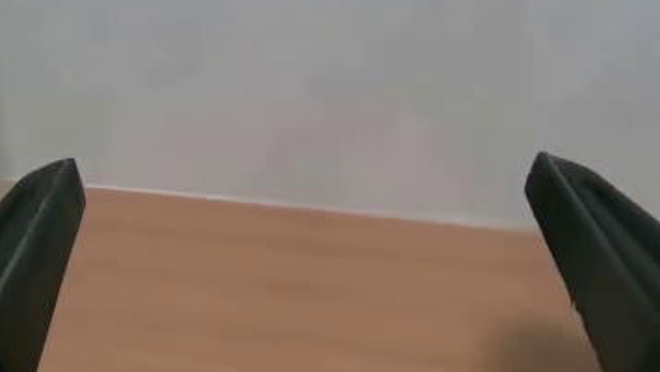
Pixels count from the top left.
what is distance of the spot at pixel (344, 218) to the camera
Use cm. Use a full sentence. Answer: In this image, the depth of the spot at pixel (344, 218) is roughly 92.0 cm.
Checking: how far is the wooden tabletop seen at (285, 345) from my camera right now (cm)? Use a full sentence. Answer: Seen from the camera, the wooden tabletop seen at (285, 345) lies at a depth of 65.1 cm.
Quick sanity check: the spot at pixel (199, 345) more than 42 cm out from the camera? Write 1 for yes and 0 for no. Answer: 1
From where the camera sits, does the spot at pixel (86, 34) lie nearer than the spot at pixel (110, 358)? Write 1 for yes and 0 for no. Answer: 0
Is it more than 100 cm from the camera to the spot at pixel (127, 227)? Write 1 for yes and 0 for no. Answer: 0
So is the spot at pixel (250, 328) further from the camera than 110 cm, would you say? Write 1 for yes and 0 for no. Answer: 0
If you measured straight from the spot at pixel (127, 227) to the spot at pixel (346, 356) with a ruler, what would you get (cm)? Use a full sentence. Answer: The Euclidean distance from the spot at pixel (127, 227) to the spot at pixel (346, 356) measures 37.8 cm.
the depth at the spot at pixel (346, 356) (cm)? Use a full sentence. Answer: From where the picture was taken, the spot at pixel (346, 356) is about 64.7 cm away.
